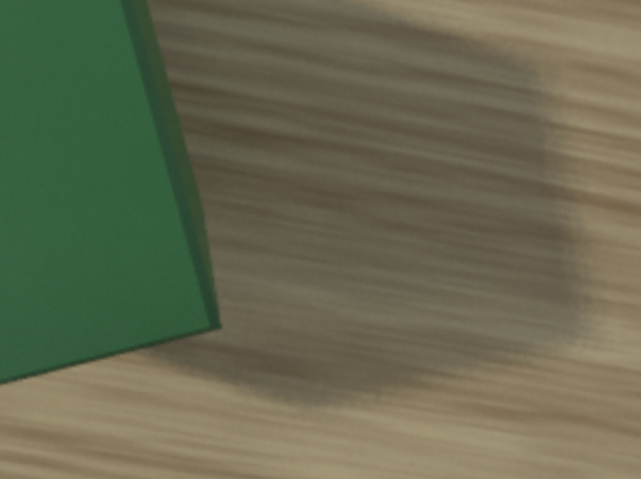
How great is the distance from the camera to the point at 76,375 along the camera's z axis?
0.549ft

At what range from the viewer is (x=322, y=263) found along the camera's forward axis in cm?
16.7

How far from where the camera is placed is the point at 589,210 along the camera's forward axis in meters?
0.170

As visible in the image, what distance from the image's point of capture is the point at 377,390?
0.175 metres

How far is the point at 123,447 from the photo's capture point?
0.566 feet

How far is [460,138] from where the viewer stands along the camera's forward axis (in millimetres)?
163
